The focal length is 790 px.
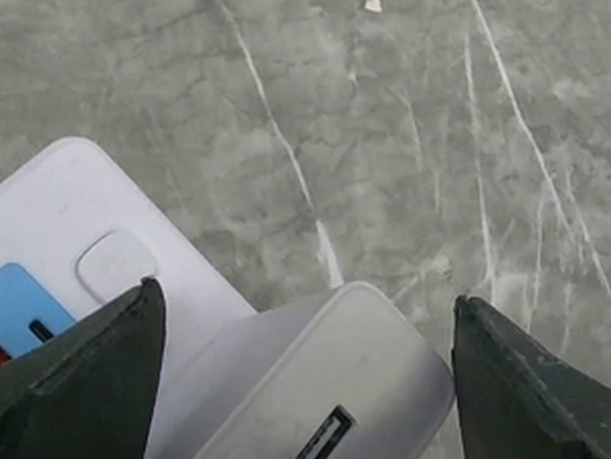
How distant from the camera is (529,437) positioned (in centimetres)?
9.2

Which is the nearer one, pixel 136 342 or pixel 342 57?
pixel 136 342

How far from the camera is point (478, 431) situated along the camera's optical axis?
12.5cm

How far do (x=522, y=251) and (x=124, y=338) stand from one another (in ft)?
0.60

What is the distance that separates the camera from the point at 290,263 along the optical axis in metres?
0.23

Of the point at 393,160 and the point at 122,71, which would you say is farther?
the point at 393,160

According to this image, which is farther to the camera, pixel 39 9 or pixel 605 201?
pixel 605 201

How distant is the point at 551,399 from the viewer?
93 mm

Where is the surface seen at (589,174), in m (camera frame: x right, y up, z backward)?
(0.109, 0.021, -0.298)

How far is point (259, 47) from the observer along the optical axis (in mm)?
247

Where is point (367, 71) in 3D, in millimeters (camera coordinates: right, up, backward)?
(21, 53, -263)

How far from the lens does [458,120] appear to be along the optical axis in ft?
0.90

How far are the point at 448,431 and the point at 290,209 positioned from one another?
84 mm

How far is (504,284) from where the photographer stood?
0.27 meters

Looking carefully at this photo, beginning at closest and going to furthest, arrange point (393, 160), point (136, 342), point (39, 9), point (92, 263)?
1. point (136, 342)
2. point (92, 263)
3. point (39, 9)
4. point (393, 160)

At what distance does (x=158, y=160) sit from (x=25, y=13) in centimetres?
5.3

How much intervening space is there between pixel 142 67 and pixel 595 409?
0.17 metres

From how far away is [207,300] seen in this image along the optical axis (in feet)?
0.59

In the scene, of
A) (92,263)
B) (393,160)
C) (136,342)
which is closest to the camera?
(136,342)

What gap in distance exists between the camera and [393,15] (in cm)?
27.4

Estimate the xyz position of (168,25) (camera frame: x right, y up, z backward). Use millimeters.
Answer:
(-40, 60, -235)

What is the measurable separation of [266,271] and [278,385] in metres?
0.10

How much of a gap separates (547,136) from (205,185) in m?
0.14
